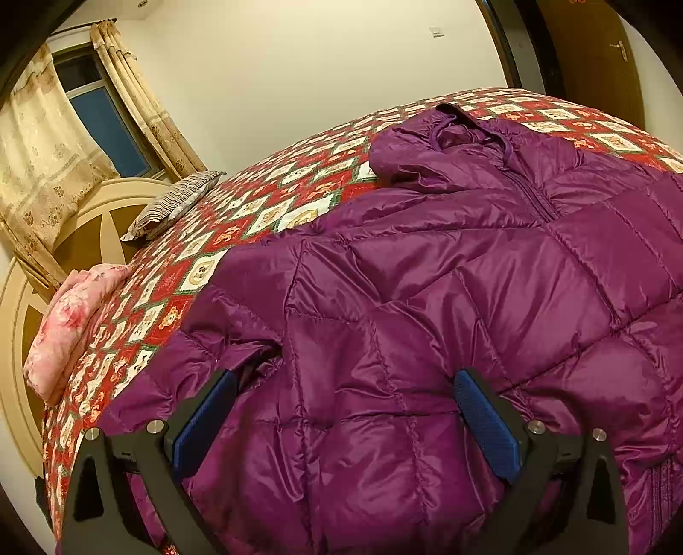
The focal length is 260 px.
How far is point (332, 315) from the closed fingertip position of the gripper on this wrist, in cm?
2.5

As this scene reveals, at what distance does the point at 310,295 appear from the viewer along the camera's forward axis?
0.141 m

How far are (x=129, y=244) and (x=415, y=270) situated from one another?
1.532 meters

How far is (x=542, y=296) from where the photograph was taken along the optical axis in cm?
8.7

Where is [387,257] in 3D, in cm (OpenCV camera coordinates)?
(2.3, -1.9, 13.4)

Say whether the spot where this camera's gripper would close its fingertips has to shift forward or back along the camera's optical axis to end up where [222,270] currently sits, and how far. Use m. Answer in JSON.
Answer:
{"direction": "forward", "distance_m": 0.056}

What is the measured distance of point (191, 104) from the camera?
55.32 inches

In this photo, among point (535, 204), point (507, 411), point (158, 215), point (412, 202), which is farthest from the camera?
point (158, 215)

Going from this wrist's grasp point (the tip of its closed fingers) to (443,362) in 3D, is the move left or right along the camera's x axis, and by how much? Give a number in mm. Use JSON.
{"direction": "right", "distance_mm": 43}

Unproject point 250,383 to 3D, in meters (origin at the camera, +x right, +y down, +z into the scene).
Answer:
(-0.052, 0.050, 0.136)

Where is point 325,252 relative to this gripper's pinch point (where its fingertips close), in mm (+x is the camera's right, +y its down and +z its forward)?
(-10, -59, 20)

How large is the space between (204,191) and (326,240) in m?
1.381

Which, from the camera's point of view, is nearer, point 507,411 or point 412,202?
point 507,411

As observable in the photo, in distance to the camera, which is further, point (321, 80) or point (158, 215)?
point (321, 80)

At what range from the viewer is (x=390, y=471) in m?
0.073

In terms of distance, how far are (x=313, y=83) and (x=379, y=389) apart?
2005mm

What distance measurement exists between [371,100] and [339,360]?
196.7cm

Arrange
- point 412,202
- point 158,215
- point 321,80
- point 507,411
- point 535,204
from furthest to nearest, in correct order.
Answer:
point 321,80, point 158,215, point 412,202, point 535,204, point 507,411

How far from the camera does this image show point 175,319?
295mm

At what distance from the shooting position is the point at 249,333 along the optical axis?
0.491 ft

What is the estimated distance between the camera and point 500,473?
55mm

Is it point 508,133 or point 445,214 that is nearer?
point 445,214

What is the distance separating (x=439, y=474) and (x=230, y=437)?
98 mm

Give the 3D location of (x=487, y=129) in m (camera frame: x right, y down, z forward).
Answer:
(0.186, -0.213, 0.250)

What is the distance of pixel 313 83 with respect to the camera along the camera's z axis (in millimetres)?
1389

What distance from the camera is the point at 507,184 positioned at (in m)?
0.164

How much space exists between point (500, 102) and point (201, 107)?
206.1cm
